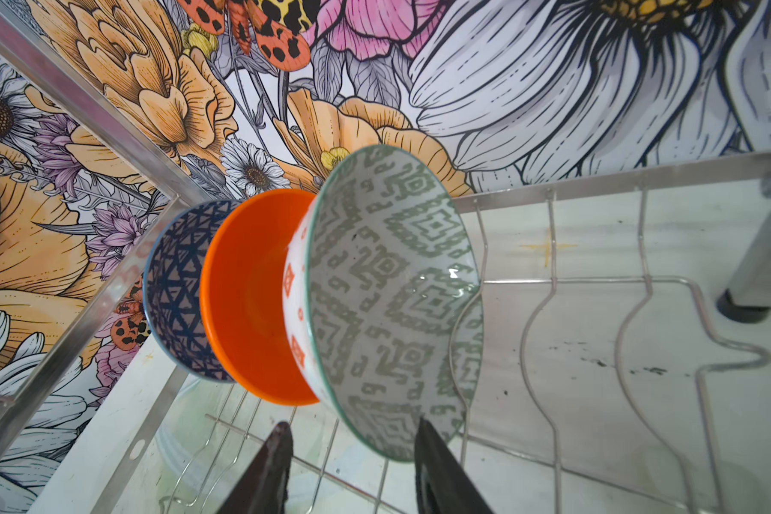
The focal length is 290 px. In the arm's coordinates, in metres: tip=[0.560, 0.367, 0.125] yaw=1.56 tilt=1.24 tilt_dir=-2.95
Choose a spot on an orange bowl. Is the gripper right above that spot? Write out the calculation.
Orange bowl: pixel (241, 279)
Going straight down, the gripper lands at: (367, 445)
Gap right in the image ≈ -0.053 m
Gap up in the image ≈ 0.072 m
Image right, in the arm's axes = (cos(yaw), sin(yaw)) = (cos(1.56), sin(1.56)) = (0.011, 1.000)
Image up, in the arm's axes = (-sin(yaw), cos(yaw)) = (-1.000, 0.011)
Move = gap right × image right + gap up × image up = -0.053 × (0.011, 1.000) + 0.072 × (-1.000, 0.011) = (-0.073, -0.052) m
New position = tip + move = (0.560, 0.367) + (-0.073, -0.052) = (0.487, 0.315) m
Distance to move = √((-0.073)² + (-0.052)²) = 0.090 m
Lined up (within 0.02 m)? 0.090 ≥ 0.02, so no
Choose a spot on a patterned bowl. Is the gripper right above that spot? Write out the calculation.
Patterned bowl: pixel (181, 247)
Going straight down, the gripper lands at: (367, 445)
Gap right in the image ≈ -0.096 m
Gap up in the image ≈ 0.103 m
Image right, in the arm's axes = (cos(yaw), sin(yaw)) = (cos(1.56), sin(1.56)) = (0.011, 1.000)
Image up, in the arm's axes = (-sin(yaw), cos(yaw)) = (-1.000, 0.011)
Move = gap right × image right + gap up × image up = -0.096 × (0.011, 1.000) + 0.103 × (-1.000, 0.011) = (-0.104, -0.095) m
New position = tip + move = (0.560, 0.367) + (-0.104, -0.095) = (0.456, 0.272) m
Distance to move = √((-0.104)² + (-0.095)²) = 0.141 m
Lined up (within 0.02 m)? 0.141 ≥ 0.02, so no
